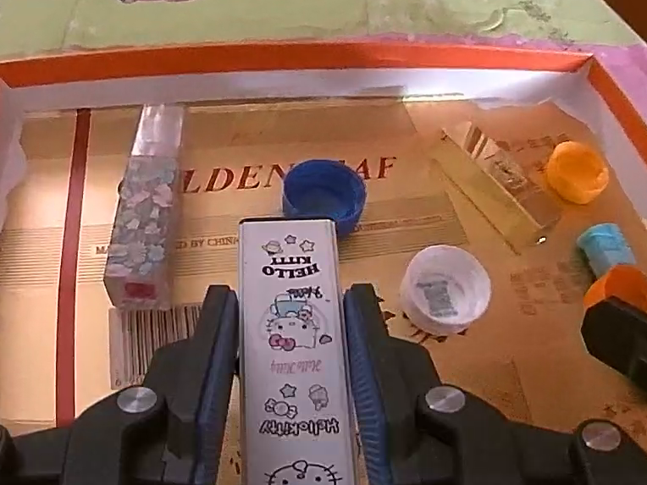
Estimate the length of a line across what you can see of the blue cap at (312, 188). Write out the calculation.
Actual span ≈ 3.1 cm
Endpoints: (284, 178), (363, 207)
Span in the image = sqrt((363 - 284)^2 + (207 - 178)^2) = 84 px
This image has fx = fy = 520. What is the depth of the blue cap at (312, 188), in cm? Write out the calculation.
Distance from the camera = focal length * actual span / span in the image = 520 * 3.1 / 84 = 19.2 cm
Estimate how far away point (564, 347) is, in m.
0.167
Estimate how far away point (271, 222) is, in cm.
13.1
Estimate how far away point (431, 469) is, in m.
0.067
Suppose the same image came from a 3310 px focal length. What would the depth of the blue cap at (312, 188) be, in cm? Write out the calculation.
Distance from the camera = focal length * actual span / span in the image = 3310 * 3.1 / 84 = 122.2 cm
